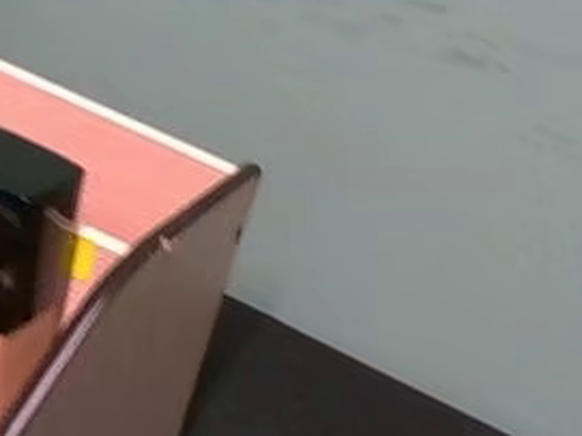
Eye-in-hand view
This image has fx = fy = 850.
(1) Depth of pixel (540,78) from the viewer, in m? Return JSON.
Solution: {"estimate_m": 0.380}
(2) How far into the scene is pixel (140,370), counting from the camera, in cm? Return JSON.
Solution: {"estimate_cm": 24.5}
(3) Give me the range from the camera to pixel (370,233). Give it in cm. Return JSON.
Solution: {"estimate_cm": 43.9}
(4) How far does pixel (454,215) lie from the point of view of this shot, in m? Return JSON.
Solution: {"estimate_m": 0.418}
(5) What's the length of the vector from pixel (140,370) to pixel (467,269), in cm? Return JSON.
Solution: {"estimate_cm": 22.3}
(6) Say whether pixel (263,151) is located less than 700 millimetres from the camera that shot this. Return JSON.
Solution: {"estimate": true}
